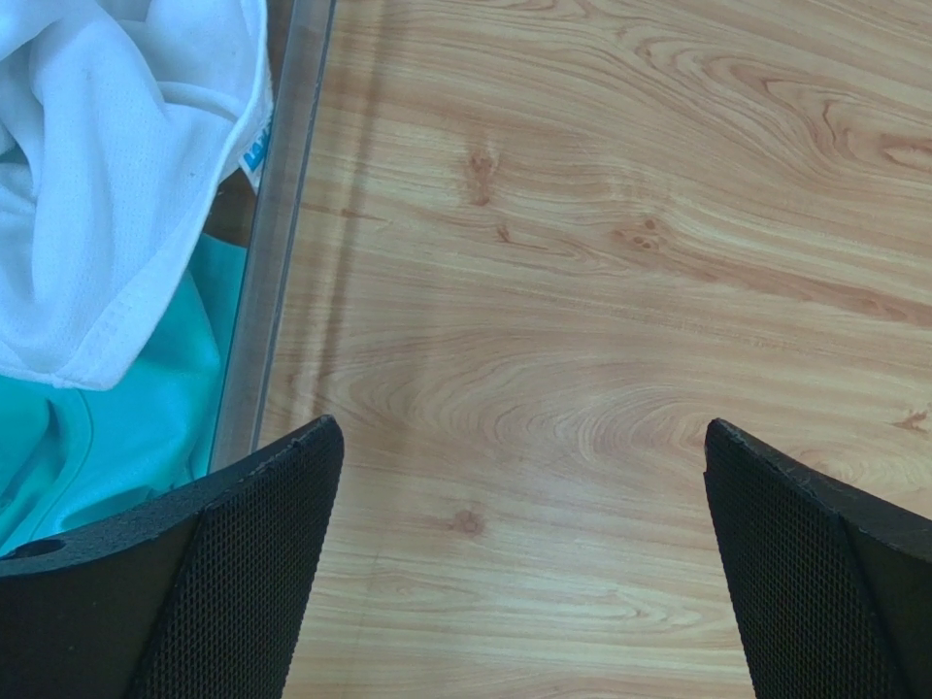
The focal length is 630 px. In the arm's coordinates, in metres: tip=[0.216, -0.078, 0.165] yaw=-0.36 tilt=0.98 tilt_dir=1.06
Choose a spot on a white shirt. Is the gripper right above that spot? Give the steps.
White shirt: pixel (55, 176)
Going straight down, the gripper lands at: (448, 421)
Gap right in the image ≈ -0.125 m
Gap up in the image ≈ 0.071 m
Image right, in the arm's axes = (cos(yaw), sin(yaw)) = (cos(-0.36), sin(-0.36)) = (0.936, -0.352)
Image up, in the arm's axes = (-sin(yaw), cos(yaw)) = (0.352, 0.936)
Move = gap right × image right + gap up × image up = -0.125 × (0.936, -0.352) + 0.071 × (0.352, 0.936) = (-0.092, 0.110) m
New position = tip + move = (0.216, -0.078) + (-0.092, 0.110) = (0.124, 0.032) m
Length of the move = √((-0.092)² + 0.110²) = 0.143 m
Lined up (within 0.02 m)? 0.143 ≥ 0.02, so no
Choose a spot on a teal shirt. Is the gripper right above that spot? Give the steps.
Teal shirt: pixel (26, 452)
Going straight down, the gripper lands at: (448, 421)
Gap right in the image ≈ -0.157 m
Gap up in the image ≈ -0.012 m
Image right, in the arm's axes = (cos(yaw), sin(yaw)) = (cos(-0.36), sin(-0.36)) = (0.936, -0.352)
Image up, in the arm's axes = (-sin(yaw), cos(yaw)) = (0.352, 0.936)
Move = gap right × image right + gap up × image up = -0.157 × (0.936, -0.352) + (-0.012) × (0.352, 0.936) = (-0.151, 0.044) m
New position = tip + move = (0.216, -0.078) + (-0.151, 0.044) = (0.065, -0.034) m
Length of the move = √((-0.151)² + 0.044²) = 0.157 m
Lined up (within 0.02 m)? 0.157 ≥ 0.02, so no
